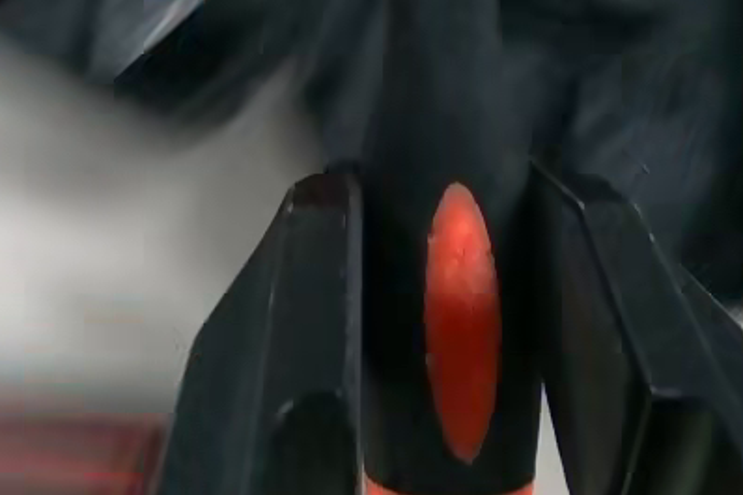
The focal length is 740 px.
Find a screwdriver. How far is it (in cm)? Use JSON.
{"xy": [443, 240], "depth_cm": 7.7}
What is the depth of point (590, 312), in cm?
6.6
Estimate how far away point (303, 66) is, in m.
0.178
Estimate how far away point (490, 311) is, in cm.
7.7
